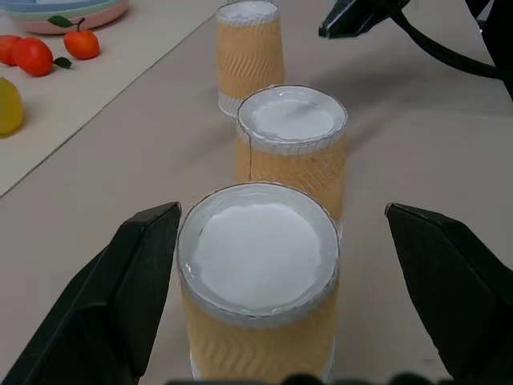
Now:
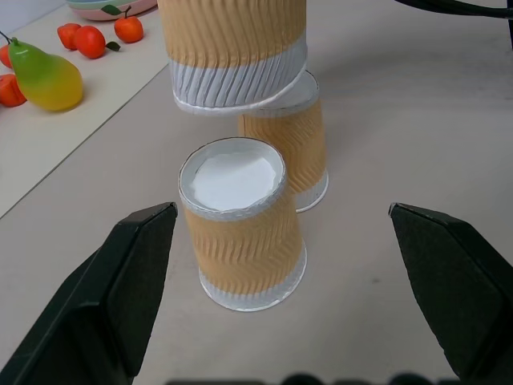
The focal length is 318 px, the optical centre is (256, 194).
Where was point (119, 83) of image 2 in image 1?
[71, 105]
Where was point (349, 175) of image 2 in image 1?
[363, 216]
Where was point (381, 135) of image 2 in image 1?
[390, 168]
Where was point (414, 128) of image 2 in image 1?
[423, 159]
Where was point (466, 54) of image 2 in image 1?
[456, 81]
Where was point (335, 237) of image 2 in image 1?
[363, 300]
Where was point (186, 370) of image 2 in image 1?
out of view
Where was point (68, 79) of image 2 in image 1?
[3, 99]
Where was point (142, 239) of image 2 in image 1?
on the gripper
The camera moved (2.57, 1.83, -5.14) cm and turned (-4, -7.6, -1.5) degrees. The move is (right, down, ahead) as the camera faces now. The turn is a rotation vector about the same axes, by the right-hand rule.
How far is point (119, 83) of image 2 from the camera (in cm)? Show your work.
Match in image 1: (71, 105)
Lens distortion: small
Corrected for the turn = (71, 105) rotated by (4, 7.6, 1.5) degrees = (123, 83)
Shift in x = 123 - 119 = 4 px, too small to triangulate
Depth by eye: about 40.6 cm
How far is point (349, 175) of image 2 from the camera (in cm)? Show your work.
Match in image 1: (363, 216)
Lens distortion: small
Corrected for the turn = (363, 216) rotated by (4, 7.6, 1.5) degrees = (412, 198)
Shift in x = 412 - 349 = 63 px
Pixels from centre = 412 - 256 = 156 px
Depth = (focal length * move right - pixels from centre * move ahead) / shift = (318 * 2.57 - 156 * (-5.14)) / 63 = (817.26 - (-801.84)) / 63 = 1619.1 / 63 = 25.7 cm
